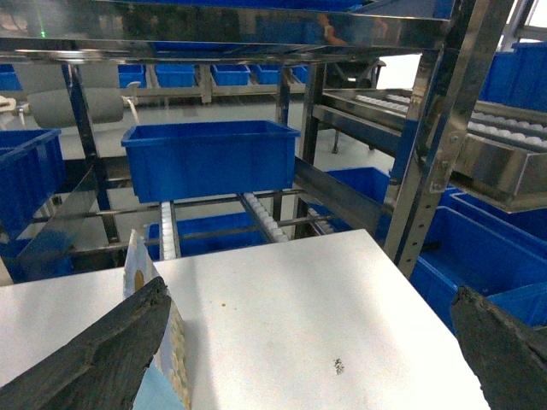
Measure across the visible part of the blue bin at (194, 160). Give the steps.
True size ≈ 43.5 cm
Edge pixels: (129, 164), (293, 154)
Apparent size = √((293 - 129)² + (164 - 154)²) = 164 px
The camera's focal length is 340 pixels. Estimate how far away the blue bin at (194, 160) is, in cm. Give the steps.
Depth = focal length × true size / apparent size = 340 × 43.5 / 164 = 90.2 cm
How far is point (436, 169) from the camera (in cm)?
64.6
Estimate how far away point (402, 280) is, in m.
0.53
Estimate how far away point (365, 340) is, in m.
0.43
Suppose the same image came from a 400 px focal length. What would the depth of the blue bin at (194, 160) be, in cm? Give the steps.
Depth = focal length × true size / apparent size = 400 × 43.5 / 164 = 106.1 cm
